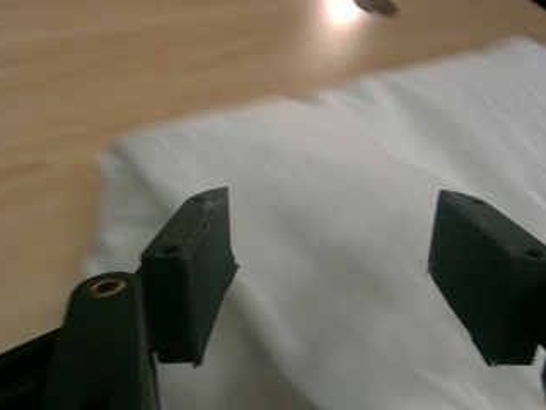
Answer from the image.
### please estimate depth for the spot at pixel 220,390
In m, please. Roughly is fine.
Approx. 0.14 metres.

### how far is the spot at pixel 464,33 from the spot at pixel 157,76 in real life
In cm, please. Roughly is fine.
Approx. 31 centimetres.

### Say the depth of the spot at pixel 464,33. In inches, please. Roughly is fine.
Approx. 14 inches.

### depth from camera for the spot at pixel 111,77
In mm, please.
Approx. 243 millimetres.

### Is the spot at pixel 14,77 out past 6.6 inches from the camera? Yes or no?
Yes.

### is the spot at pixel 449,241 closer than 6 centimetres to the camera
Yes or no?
No.

